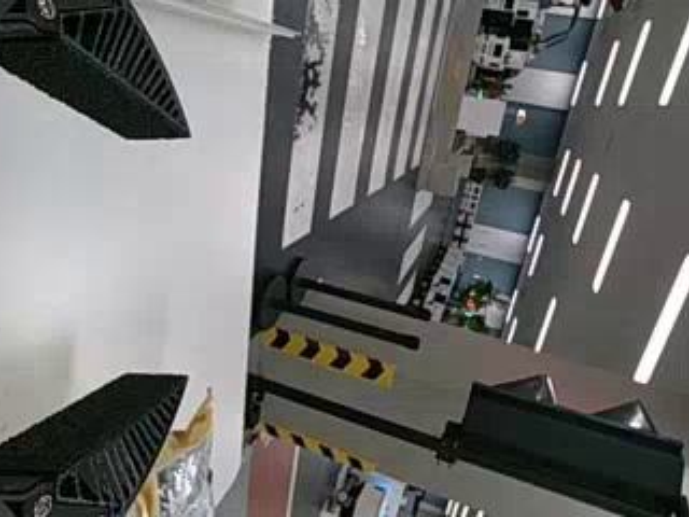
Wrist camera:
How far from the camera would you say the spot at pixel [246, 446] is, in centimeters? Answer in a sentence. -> The spot at pixel [246, 446] appears at a camera distance of 283 centimeters.
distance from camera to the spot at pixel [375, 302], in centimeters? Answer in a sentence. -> From where the picture was taken, the spot at pixel [375, 302] is about 291 centimeters away.
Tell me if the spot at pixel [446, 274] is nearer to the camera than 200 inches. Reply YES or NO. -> NO
